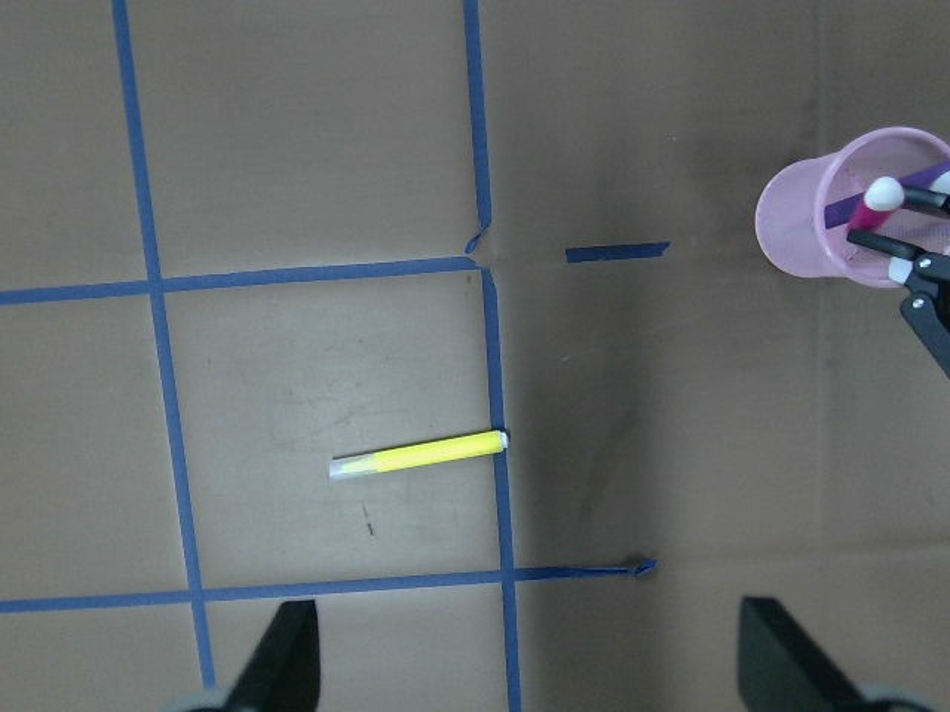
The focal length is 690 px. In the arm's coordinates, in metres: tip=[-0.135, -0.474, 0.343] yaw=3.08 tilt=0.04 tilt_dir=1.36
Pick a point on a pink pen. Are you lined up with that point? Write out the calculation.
Pink pen: pixel (882, 199)
Spot straight below the gripper: (498, 370)
Offset right in the image ~ 0.190 m
Offset up in the image ~ 0.109 m
Image right, in the arm's axes = (cos(yaw), sin(yaw)) = (cos(3.08), sin(3.08)) = (-0.998, 0.062)
Image up, in the arm's axes = (-sin(yaw), cos(yaw)) = (-0.062, -0.998)
Move = offset right * image right + offset up * image up = 0.190 * (-0.998, 0.062) + 0.109 * (-0.062, -0.998) = (-0.196, -0.097) m
New position = tip + move = (-0.135, -0.474) + (-0.196, -0.097) = (-0.331, -0.571) m
Distance to move = sqrt((-0.196)**2 + (-0.097)**2) = 0.219 m
Lined up (within 0.02 m)? 0.219 >= 0.02, so no
